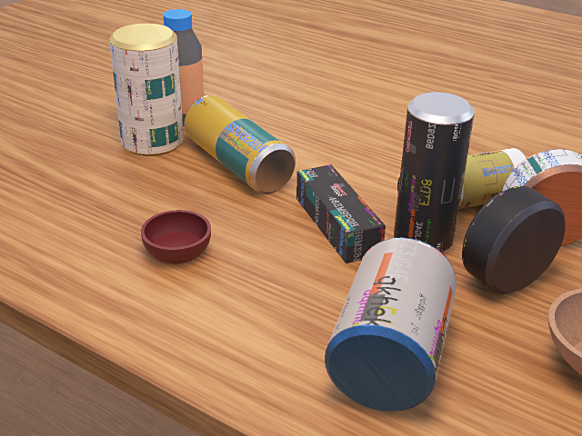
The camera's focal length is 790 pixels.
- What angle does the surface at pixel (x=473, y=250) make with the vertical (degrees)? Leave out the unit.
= 6
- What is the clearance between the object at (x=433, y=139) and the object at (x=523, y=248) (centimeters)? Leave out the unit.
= 3.7
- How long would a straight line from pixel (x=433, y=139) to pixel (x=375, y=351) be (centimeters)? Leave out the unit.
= 19.5
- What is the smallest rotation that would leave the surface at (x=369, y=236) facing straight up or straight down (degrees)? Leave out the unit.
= 90
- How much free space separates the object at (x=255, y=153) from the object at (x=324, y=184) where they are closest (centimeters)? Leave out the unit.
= 1.9
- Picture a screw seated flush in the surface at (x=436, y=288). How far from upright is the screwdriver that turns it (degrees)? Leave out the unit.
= 44
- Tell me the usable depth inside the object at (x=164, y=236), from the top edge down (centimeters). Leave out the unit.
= 1.8
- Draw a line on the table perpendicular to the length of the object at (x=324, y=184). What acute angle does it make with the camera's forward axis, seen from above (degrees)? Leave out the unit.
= 68
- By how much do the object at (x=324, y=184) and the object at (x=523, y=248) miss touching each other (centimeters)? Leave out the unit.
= 7.0
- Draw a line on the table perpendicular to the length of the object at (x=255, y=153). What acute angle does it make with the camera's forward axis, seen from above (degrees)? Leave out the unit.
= 55
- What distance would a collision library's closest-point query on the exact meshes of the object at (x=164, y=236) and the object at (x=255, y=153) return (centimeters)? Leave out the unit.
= 7.0
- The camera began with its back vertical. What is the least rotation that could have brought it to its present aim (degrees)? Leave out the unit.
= 34
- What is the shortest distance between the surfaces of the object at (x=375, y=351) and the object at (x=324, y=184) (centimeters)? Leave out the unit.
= 5.3
